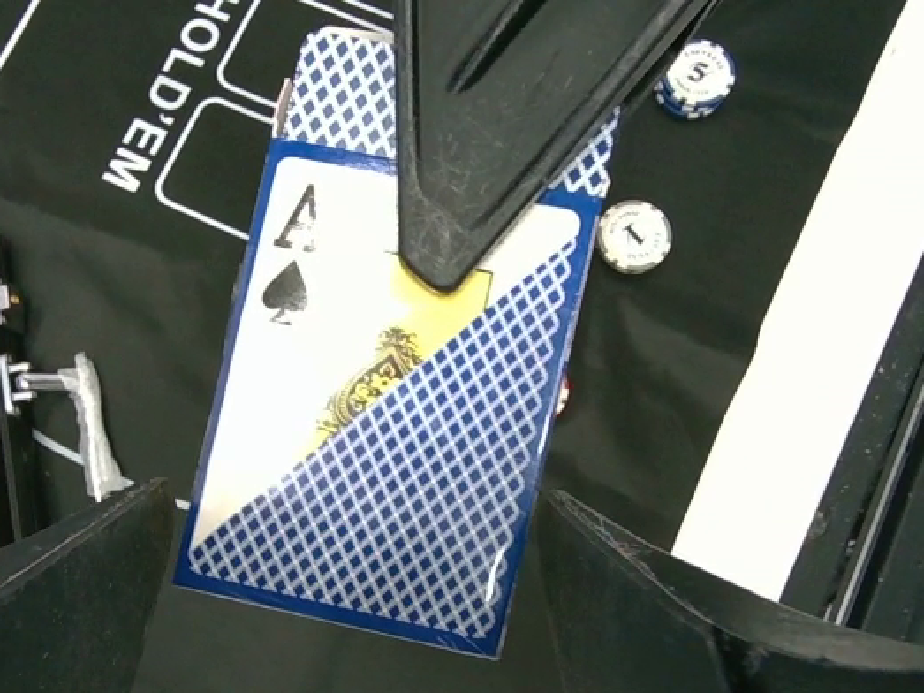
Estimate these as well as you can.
Operator: Is the closest approach of the TCP's axis to the blue-backed card deck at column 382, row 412 within 0.5 in? (Y/N)
Robot: N
Operator: From this vantage point, how far off is the blue-backed card deck, in inches? Round it. Number only.
Robot: 5
